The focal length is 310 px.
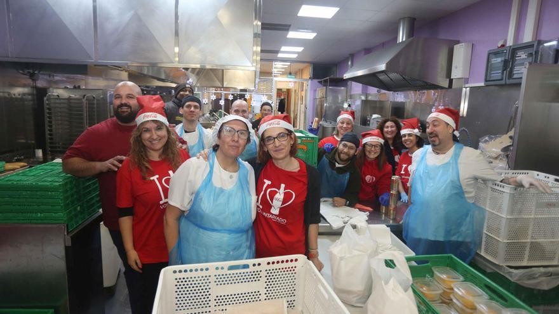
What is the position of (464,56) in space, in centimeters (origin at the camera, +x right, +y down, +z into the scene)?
(240, -131, 405)

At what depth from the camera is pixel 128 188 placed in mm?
1600

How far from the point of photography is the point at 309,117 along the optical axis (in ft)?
37.1

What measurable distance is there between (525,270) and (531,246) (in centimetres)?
15

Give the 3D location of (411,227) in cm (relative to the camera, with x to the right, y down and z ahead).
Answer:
(92, 49, 216)

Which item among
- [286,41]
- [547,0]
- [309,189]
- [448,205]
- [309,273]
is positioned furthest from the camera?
[286,41]

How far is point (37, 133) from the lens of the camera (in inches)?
138

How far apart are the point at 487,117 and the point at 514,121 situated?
1.43ft

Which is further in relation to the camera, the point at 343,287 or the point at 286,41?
the point at 286,41

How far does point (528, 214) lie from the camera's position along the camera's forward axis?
1.83 metres

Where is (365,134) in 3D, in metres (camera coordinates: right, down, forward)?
(0.82, -0.22, 2.96)

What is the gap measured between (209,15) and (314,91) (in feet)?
26.6

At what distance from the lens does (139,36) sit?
2.87 metres

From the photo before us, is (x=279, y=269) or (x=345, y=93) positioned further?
(x=345, y=93)

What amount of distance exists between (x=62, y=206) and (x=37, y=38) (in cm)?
203

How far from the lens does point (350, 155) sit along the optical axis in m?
2.52

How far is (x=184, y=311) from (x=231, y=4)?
9.19 feet

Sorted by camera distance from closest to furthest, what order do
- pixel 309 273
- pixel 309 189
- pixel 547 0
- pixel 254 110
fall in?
pixel 309 273, pixel 309 189, pixel 547 0, pixel 254 110

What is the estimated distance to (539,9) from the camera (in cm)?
311

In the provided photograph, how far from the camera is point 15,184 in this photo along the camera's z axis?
1612 millimetres

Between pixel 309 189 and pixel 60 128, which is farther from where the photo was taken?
pixel 60 128

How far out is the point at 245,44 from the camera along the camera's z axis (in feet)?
9.87

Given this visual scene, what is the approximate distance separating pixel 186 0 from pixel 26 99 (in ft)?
6.85
